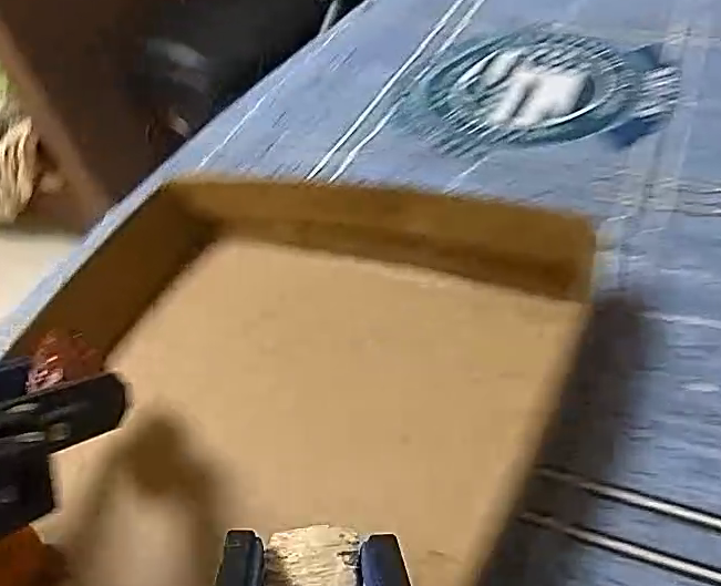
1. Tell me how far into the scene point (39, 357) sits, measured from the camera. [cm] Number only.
21.8
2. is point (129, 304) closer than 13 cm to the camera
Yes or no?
no
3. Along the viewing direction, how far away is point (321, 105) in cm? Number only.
38.6
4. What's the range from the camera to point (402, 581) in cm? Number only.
10.0
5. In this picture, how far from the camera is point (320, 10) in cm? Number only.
134.5
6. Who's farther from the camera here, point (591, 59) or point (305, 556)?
point (591, 59)
